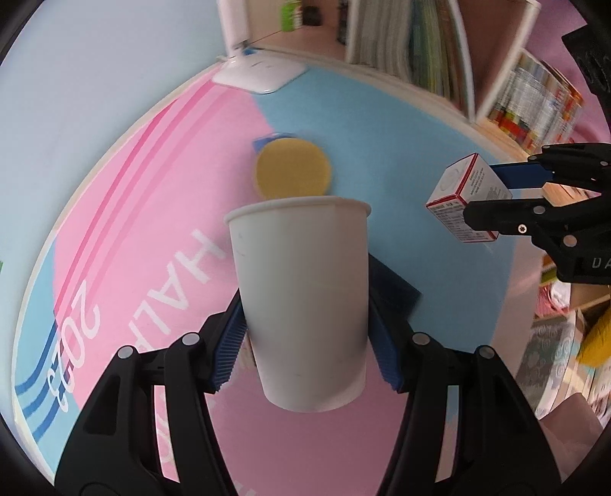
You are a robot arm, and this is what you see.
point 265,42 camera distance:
41.0cm
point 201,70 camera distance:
36.1cm
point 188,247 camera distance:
21.3cm
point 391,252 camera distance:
20.8cm
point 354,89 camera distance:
31.2cm
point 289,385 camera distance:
8.3cm
